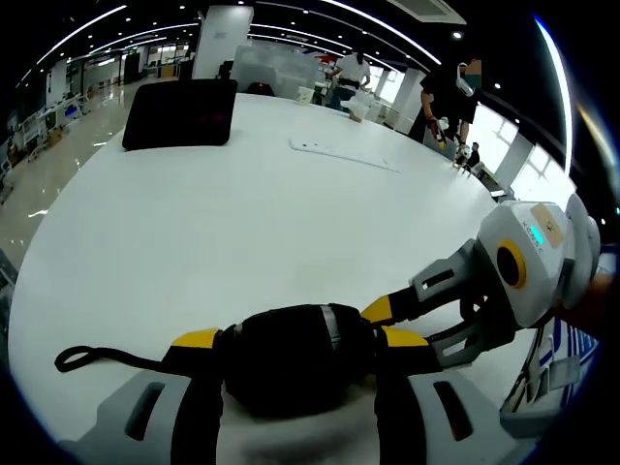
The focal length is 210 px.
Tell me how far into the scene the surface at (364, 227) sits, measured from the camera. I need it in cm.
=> The depth is 28.2 cm.
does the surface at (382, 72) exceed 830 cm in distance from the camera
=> no
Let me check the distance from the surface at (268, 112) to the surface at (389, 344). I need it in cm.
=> About 67.5 cm apart.
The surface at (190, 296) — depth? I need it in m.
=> Estimated at 0.153 m.
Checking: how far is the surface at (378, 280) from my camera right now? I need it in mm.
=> 222 mm or so.
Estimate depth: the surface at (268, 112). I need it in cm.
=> About 56.2 cm.
